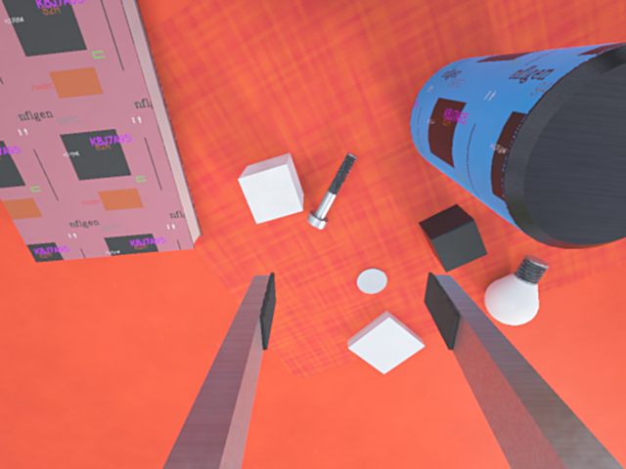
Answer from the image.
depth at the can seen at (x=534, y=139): 10 centimeters.
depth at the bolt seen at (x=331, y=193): 22 centimeters.
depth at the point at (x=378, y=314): 28 centimeters.
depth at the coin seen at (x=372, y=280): 26 centimeters.
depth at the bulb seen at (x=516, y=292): 24 centimeters.
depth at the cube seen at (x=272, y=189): 20 centimeters.
